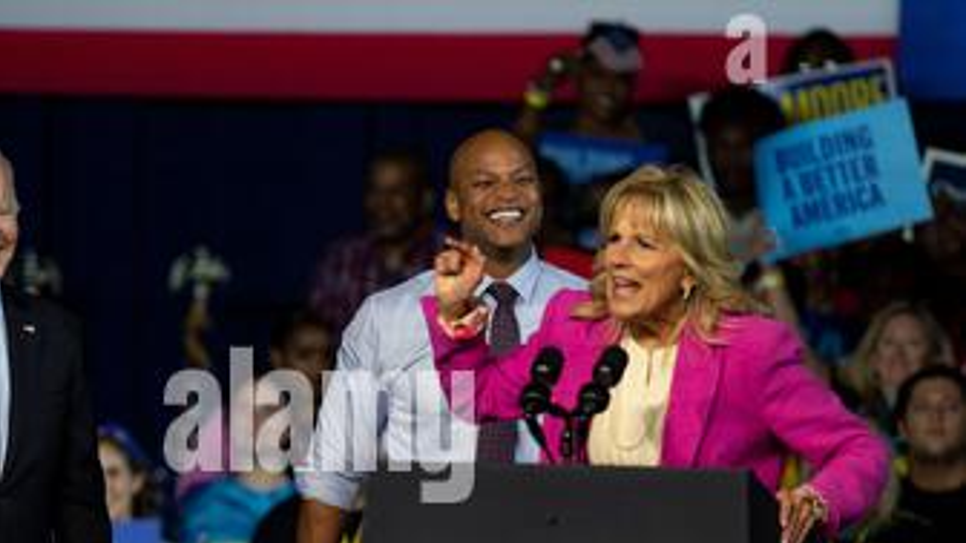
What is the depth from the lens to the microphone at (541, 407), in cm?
909.4
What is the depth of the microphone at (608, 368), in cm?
910.9
